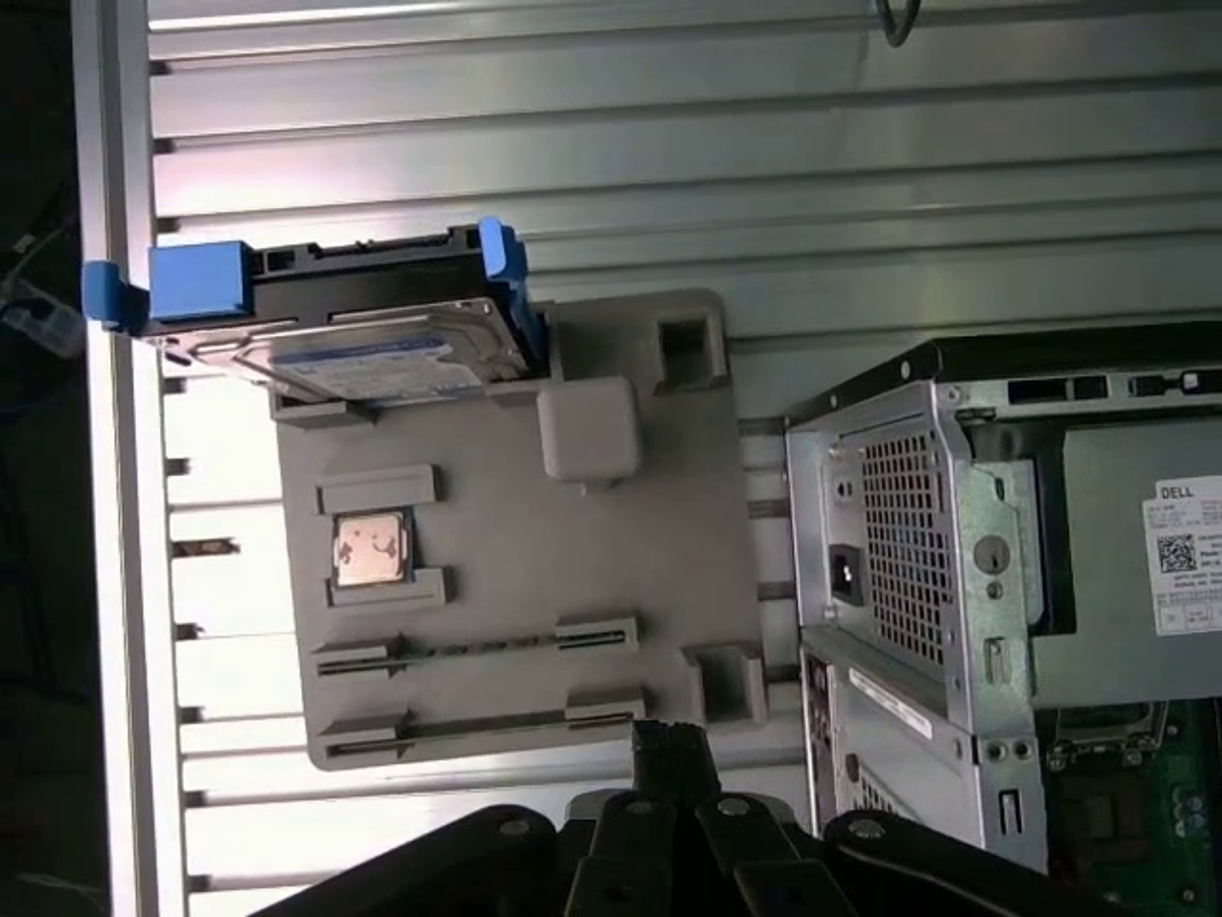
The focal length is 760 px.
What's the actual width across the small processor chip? 1.3 inches.
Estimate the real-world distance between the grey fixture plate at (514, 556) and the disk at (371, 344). 5.7 inches.
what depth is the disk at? 9.4 inches.
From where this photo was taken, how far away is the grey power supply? 8.1 inches.
